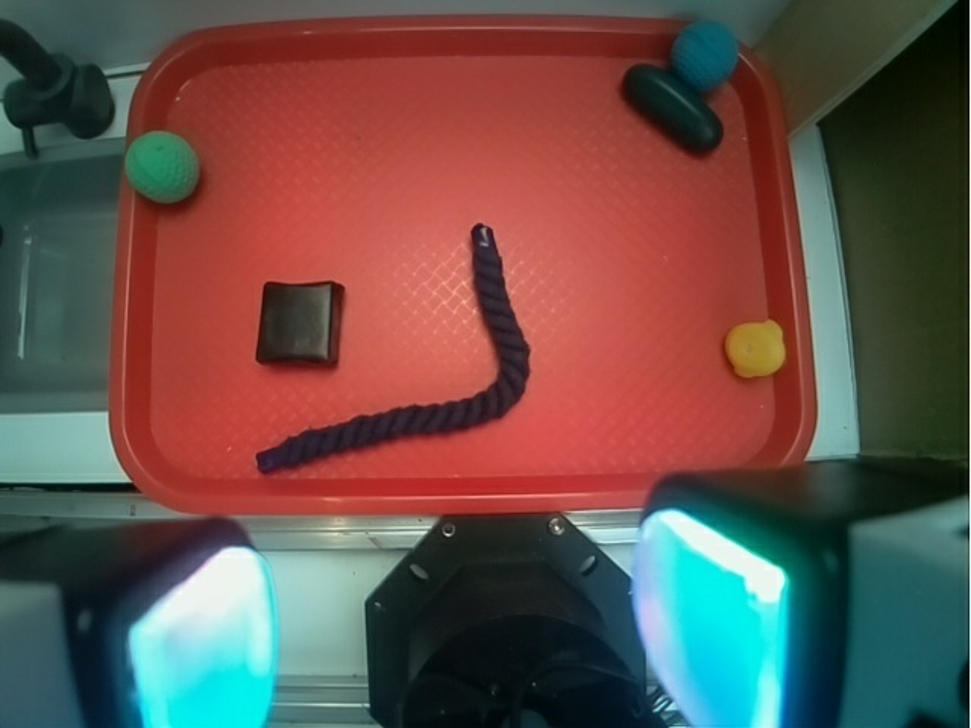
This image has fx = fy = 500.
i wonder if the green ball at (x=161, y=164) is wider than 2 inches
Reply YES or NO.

NO

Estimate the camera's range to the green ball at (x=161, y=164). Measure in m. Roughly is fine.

0.27 metres

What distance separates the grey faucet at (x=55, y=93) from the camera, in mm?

272 millimetres

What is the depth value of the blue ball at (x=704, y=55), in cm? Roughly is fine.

29 centimetres

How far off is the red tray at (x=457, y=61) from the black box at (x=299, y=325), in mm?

196 millimetres

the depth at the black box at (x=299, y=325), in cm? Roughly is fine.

27 centimetres

